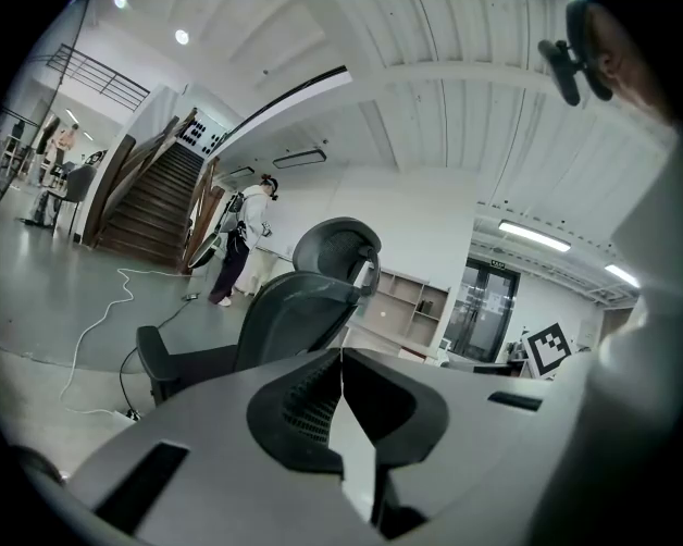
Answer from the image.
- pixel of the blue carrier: not visible
